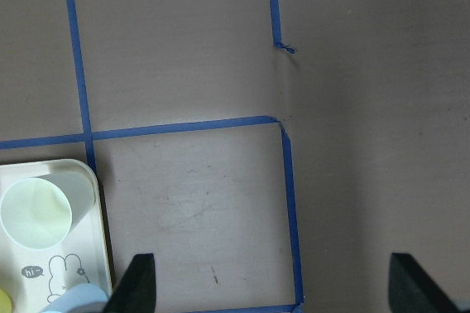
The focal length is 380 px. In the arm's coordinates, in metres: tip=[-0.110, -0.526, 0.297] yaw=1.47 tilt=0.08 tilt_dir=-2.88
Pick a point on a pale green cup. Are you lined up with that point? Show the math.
Pale green cup: at (36, 212)
Spot straight below the gripper: (265, 160)
Offset right in the picture ≈ -0.277 m
Offset up in the picture ≈ -0.057 m
Picture right, in the arm's axes = (cos(yaw), sin(yaw)) = (cos(1.47), sin(1.47)) = (0.101, 0.995)
Picture up, in the arm's axes = (-sin(yaw), cos(yaw)) = (-0.995, 0.101)
Move = offset right * picture right + offset up * picture up = -0.277 * (0.101, 0.995) + (-0.057) * (-0.995, 0.101) = (0.029, -0.281) m
New position = tip + move = (-0.110, -0.526) + (0.029, -0.281) = (-0.081, -0.807) m
Length of the move = sqrt(0.029^2 + (-0.281)^2) = 0.282 m
Lined up (within 0.02 m)? 0.282 >= 0.02, so no
